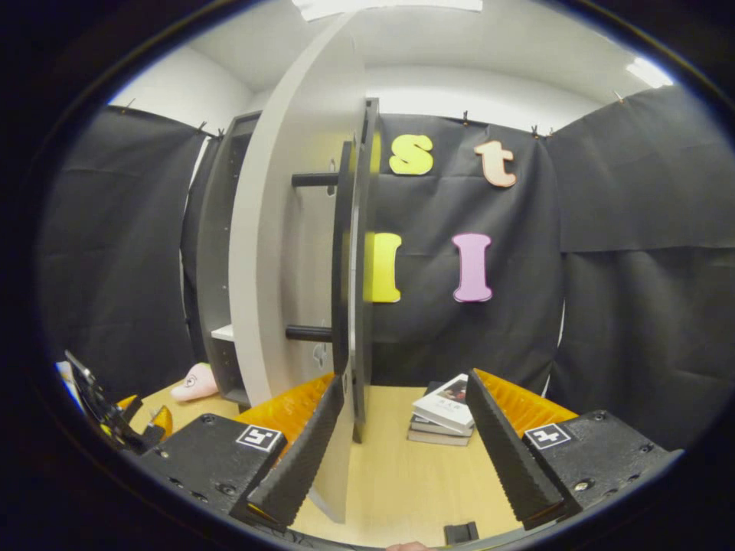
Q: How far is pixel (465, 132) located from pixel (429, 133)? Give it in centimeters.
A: 16.7cm
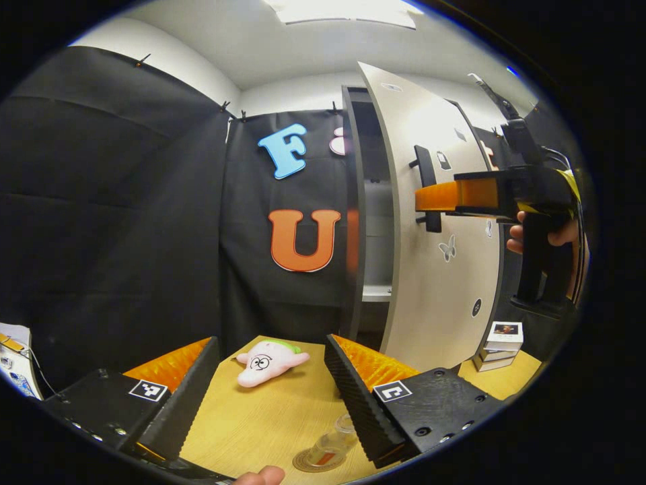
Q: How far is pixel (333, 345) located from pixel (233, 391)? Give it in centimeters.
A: 51.5cm
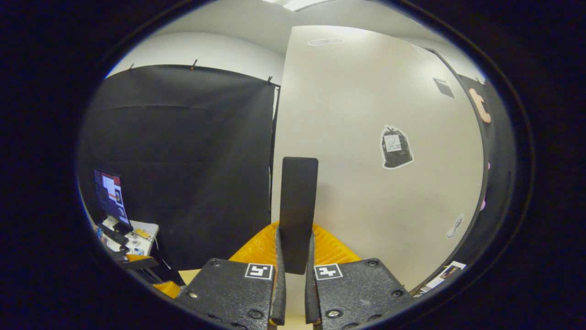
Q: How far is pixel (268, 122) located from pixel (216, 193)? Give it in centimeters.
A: 66.3cm
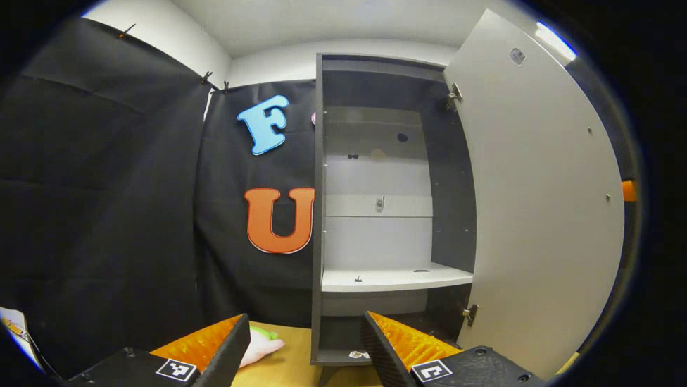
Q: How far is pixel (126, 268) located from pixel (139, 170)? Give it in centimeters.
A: 43.3cm
